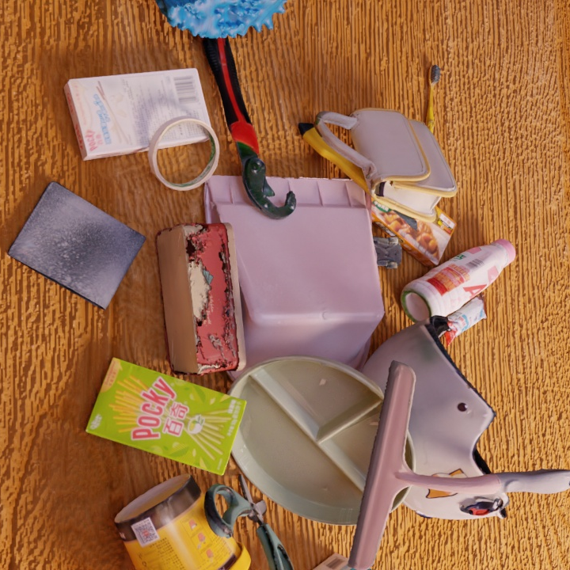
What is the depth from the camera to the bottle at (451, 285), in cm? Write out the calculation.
Opposite edges: (405, 313), (514, 247)
Actual size parallel to the image plane ≈ 18.0 cm
Size in pixels = sqrt((514 - 405)^2 + (313 - 247)^2) = 127 px
Focal length ≈ 730 px
Depth = focal length * actual size / size in pixels = 730 * 18.0 / 127 = 103.5 cm
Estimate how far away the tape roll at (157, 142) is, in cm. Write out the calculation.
Opposite edges: (183, 116), (183, 191)
Actual size parallel to the image plane ≈ 8.7 cm
Size in pixels = 191 - 116 = 75 px
Depth = focal length * actual size / size in pixels = 730 * 8.7 / 75 = 84.7 cm
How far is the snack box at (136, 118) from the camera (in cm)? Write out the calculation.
Opposite edges: (72, 120), (204, 101)
Actual size parallel to the image plane ≈ 15.3 cm
Size in pixels = sqrt((204 - 72)^2 + (120 - 101)^2) = 133 px
Depth = focal length * actual size / size in pixels = 730 * 15.3 / 133 = 84.0 cm
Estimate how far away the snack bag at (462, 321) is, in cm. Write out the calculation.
Opposite edges: (442, 335), (484, 304)
Actual size parallel to the image plane ≈ 7.5 cm
Size in pixels = sqrt((484 - 442)^2 + (335 - 304)^2) = 52 px
Depth = focal length * actual size / size in pixels = 730 * 7.5 / 52 = 105.3 cm
